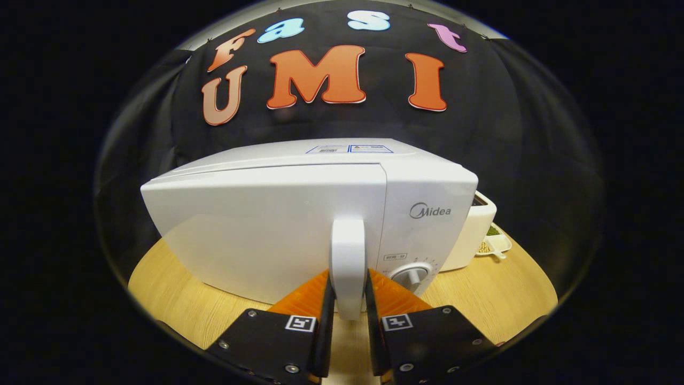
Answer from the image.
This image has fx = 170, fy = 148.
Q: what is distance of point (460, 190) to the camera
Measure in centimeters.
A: Somewhere near 10.6 centimeters.
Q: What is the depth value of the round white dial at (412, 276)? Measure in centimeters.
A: The round white dial at (412, 276) sits about 13.6 centimeters away.
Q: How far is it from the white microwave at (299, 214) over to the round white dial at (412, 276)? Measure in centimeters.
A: Somewhere around 11.6 centimeters.
